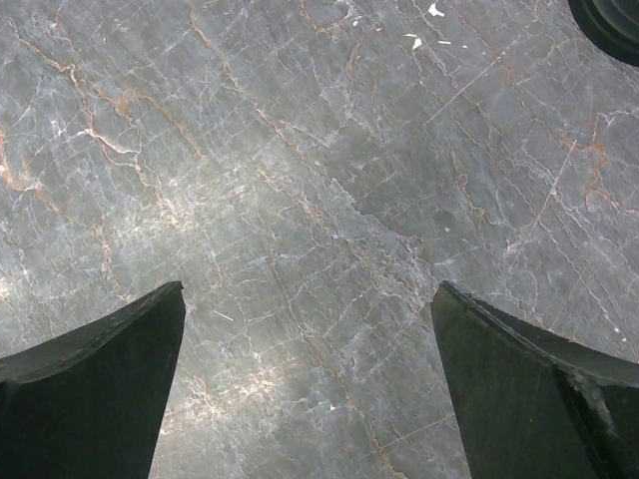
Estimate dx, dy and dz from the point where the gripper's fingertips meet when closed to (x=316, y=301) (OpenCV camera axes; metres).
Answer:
(0.002, 0.021, 0.117)

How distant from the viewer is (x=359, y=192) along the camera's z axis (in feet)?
0.891

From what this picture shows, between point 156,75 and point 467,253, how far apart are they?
23.3 cm

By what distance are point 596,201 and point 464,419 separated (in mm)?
208

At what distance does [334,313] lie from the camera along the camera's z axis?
265mm

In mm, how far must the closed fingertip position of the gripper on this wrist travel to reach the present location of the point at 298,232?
124

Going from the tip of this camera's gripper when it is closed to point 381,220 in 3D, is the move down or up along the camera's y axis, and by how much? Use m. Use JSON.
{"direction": "up", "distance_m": 0.029}

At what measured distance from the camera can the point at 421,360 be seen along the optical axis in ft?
0.853

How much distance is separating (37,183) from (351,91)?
217 millimetres

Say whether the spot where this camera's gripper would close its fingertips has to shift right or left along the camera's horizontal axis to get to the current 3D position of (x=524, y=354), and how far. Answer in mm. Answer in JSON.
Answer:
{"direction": "right", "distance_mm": 45}

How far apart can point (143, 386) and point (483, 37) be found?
11.07 inches

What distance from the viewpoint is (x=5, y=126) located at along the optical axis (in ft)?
0.943

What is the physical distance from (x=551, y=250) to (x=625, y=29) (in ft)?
0.456

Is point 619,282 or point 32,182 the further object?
point 32,182

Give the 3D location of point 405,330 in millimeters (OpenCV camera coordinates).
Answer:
(52, 55, 262)

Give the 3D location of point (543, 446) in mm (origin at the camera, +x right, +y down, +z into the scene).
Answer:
(41, 38, 79)

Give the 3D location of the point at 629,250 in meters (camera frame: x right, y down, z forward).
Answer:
(0.186, 0.007, 0.260)

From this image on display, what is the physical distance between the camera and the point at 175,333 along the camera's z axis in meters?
0.137

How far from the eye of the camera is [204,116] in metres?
0.281

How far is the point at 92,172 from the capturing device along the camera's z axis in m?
0.281

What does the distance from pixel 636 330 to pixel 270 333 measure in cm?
21.8

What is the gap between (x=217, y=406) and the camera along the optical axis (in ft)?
0.862

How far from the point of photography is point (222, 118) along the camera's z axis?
28.1 centimetres
